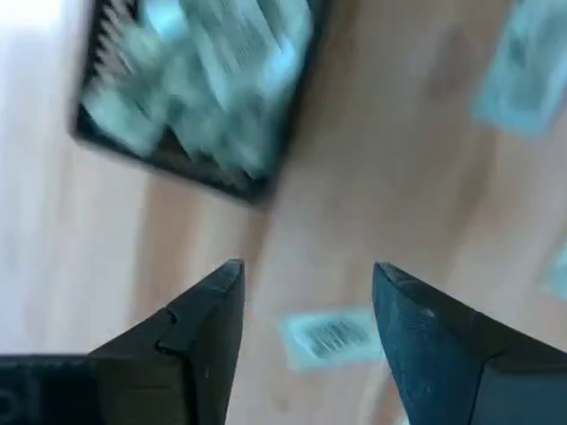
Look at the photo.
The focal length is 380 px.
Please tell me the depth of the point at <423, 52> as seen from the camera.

Around 19.1 centimetres

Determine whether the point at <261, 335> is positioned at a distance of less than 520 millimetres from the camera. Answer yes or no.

Yes

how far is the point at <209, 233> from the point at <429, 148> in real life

Around 13.6 centimetres

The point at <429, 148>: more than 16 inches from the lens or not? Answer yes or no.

No

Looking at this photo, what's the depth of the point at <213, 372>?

Around 7.1 centimetres

